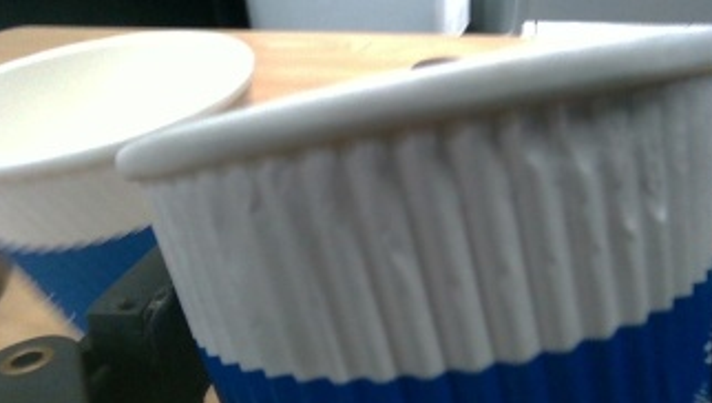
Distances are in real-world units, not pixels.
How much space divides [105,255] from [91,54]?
2.99 inches

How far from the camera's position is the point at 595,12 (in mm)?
1463

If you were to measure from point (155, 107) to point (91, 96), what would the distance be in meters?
0.020

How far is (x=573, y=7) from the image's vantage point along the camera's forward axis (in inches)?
58.30

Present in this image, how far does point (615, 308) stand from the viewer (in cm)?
4.5

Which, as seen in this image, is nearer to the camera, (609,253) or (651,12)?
(609,253)

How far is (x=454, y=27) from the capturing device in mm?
1948

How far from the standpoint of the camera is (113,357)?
0.212 feet

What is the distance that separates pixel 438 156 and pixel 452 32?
80.24 inches

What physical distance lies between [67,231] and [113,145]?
2.4cm

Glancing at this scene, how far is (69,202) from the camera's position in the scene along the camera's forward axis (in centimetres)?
9.7

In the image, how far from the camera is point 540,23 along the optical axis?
161.3 centimetres

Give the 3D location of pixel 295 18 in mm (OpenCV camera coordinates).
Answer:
(-223, -677, 1812)

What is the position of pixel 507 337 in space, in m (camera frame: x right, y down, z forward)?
(0.014, 0.013, 0.045)

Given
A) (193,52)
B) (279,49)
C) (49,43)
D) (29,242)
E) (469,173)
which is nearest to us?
(469,173)

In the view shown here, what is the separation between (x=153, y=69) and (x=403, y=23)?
1668 mm

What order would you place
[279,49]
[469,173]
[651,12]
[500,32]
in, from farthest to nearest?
[500,32] > [651,12] > [279,49] > [469,173]

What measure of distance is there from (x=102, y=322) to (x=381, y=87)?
0.161 ft

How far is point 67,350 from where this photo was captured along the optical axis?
0.062 m

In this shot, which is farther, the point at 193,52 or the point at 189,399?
the point at 193,52

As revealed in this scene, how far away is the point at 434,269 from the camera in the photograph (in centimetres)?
4.3

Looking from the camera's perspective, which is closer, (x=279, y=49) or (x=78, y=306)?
(x=78, y=306)

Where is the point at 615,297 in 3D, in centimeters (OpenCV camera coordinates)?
(2.5, 0.9, 4.4)
